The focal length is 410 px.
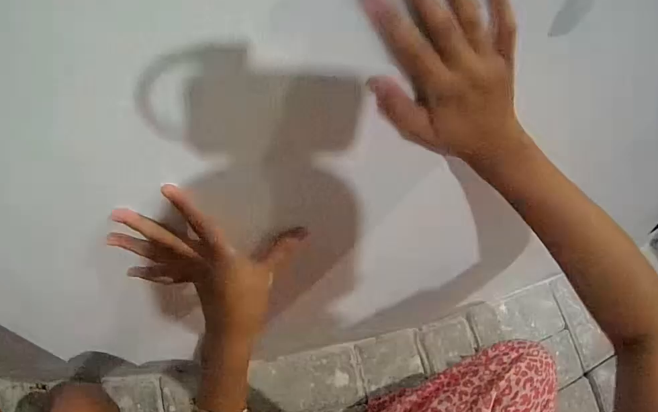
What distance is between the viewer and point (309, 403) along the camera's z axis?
612mm

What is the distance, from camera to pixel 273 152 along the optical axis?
0.294 m

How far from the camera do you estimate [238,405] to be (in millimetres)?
333

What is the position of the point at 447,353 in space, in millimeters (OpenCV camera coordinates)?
(216, 260, 678)

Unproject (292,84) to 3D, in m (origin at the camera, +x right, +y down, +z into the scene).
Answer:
(-0.022, -0.076, 0.251)

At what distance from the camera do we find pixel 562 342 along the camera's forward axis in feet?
2.279

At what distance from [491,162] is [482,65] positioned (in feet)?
0.248

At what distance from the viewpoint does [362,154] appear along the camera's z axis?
323 mm

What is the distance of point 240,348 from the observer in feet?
1.105

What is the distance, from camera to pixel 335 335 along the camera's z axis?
638mm

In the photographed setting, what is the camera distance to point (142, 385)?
1.922 feet

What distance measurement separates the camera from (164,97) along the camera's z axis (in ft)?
0.758

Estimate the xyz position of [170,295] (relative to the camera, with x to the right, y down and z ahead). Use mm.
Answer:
(-173, 101, 426)
